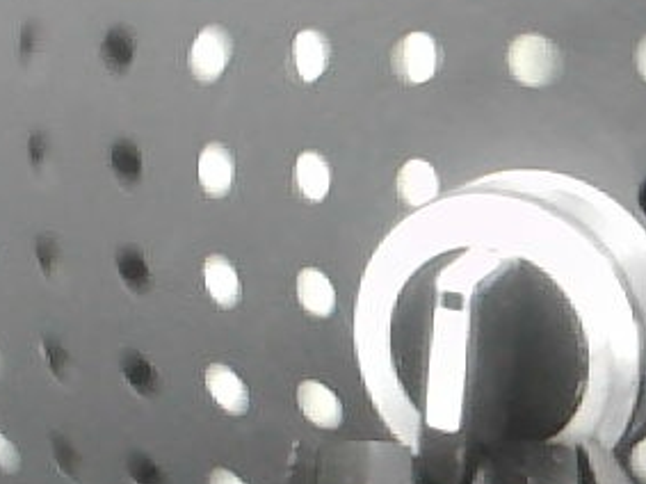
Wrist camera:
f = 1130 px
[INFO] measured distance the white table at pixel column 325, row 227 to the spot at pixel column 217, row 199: not found
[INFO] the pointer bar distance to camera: 0.114 m
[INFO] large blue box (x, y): can't see any large blue box
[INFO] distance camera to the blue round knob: no blue round knob in view
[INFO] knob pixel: column 519, row 370
